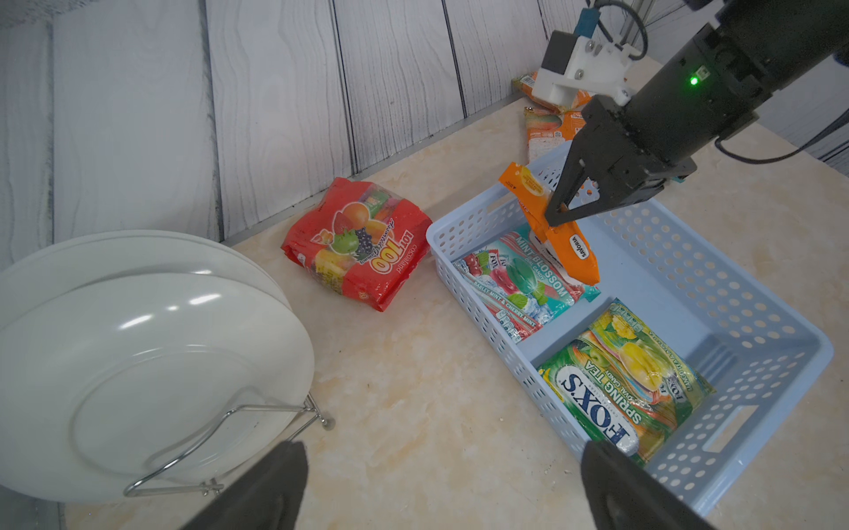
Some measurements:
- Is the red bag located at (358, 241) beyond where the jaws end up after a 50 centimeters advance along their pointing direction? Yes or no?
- No
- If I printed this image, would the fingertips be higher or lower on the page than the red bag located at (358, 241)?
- The fingertips are lower in the image.
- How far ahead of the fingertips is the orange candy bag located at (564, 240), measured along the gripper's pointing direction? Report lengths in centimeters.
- 21.1 centimeters ahead.
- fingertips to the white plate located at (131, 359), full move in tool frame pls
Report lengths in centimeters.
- Move 18.8 centimeters left, 3.6 centimeters down and 8.0 centimeters forward.
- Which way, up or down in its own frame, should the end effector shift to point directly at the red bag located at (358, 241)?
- In gripper coordinates, the vertical direction toward the red bag located at (358, 241) is down.
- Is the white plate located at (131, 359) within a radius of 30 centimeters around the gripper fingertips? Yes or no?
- Yes
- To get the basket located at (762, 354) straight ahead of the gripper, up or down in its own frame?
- For pointing at the basket located at (762, 354), the required vertical shift in the gripper's frame is down.
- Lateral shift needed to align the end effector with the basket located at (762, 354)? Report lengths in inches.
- From here, 14.1 inches right.
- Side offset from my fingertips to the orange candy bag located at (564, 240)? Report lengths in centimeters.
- Looks like 12.7 centimeters right.
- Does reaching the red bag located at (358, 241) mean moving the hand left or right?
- Left, I think.
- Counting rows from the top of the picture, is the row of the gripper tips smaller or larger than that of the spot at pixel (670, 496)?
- The row number is smaller for the gripper tips.
